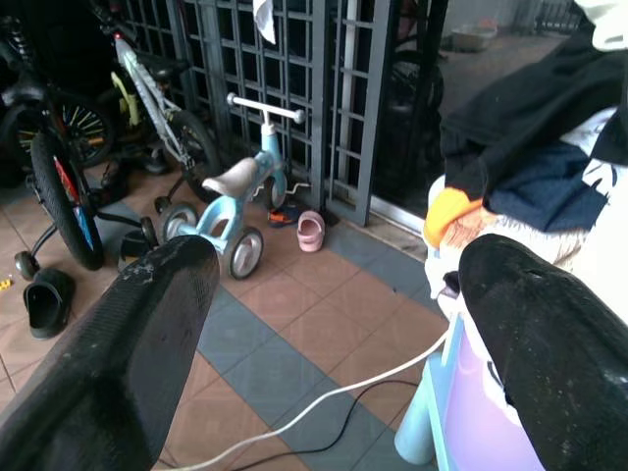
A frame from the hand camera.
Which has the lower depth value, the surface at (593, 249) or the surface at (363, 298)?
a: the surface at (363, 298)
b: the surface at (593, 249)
b
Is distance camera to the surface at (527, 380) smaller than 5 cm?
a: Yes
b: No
b
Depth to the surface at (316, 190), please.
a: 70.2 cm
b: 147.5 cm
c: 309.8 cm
b
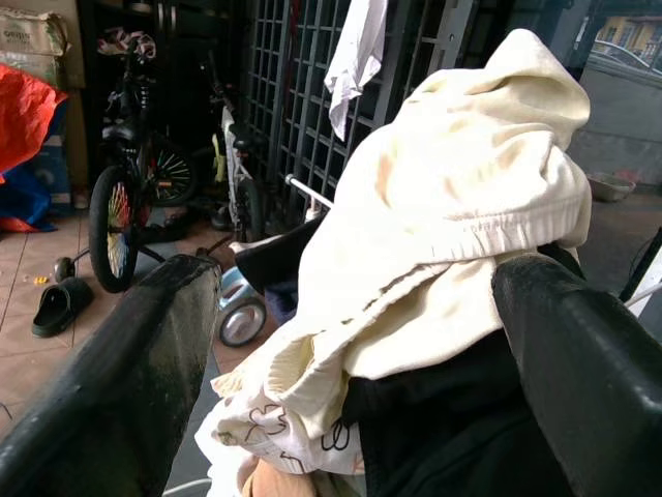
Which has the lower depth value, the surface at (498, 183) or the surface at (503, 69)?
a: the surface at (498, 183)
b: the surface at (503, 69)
a
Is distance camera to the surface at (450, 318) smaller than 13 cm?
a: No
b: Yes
a
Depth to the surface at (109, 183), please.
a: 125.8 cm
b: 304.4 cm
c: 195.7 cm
a
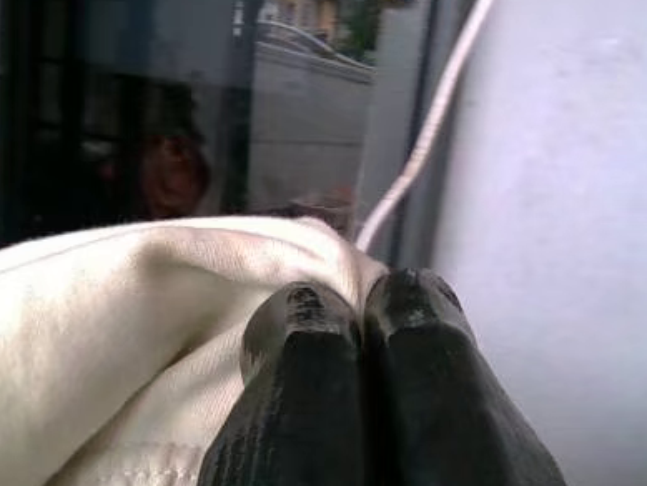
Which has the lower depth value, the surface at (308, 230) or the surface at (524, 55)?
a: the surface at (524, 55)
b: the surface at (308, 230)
b
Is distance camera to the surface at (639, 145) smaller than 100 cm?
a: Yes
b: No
a
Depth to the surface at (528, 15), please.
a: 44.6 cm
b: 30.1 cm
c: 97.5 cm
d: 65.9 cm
d
